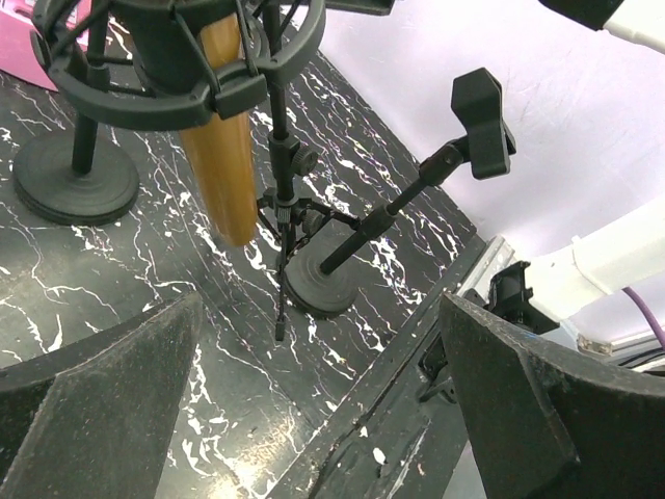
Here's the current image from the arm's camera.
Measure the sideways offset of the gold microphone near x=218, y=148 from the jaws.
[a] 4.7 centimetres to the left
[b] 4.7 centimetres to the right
[a] 4.7 centimetres to the left
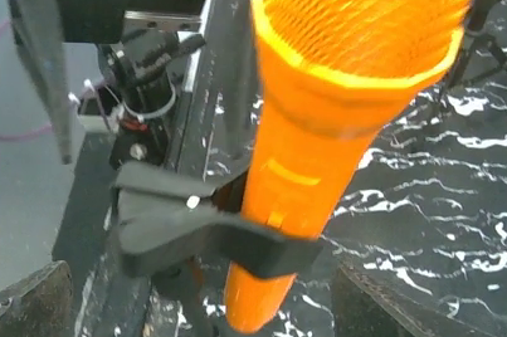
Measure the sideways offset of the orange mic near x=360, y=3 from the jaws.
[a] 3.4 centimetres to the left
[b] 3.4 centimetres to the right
[b] 3.4 centimetres to the right
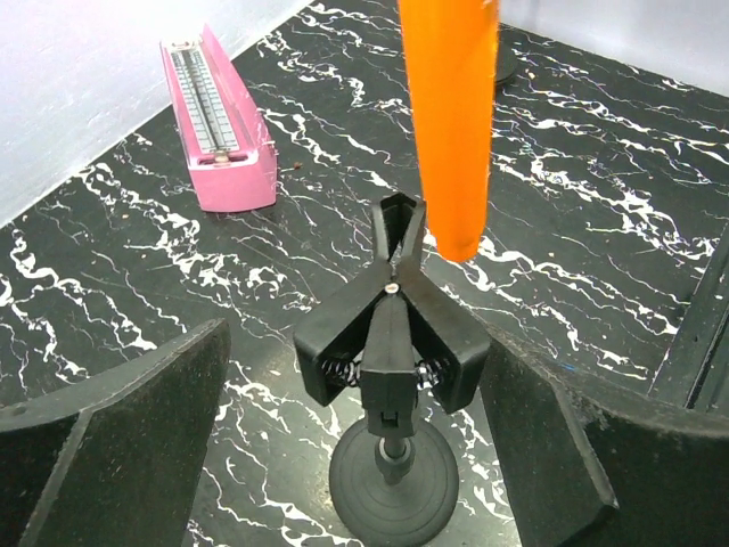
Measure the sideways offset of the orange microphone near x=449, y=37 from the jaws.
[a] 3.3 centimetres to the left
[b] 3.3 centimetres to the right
[b] 3.3 centimetres to the right
